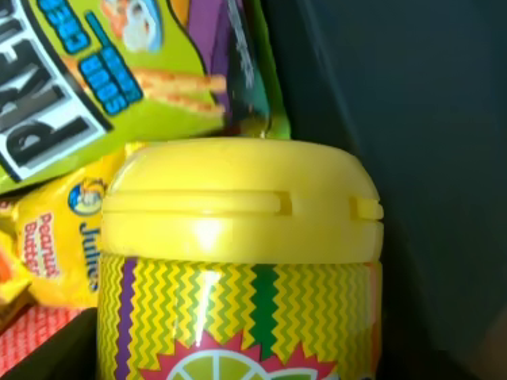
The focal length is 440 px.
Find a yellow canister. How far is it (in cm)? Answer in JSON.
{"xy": [242, 231], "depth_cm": 6.3}
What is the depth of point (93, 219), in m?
0.147
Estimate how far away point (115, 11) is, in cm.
15.7
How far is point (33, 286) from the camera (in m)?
0.150
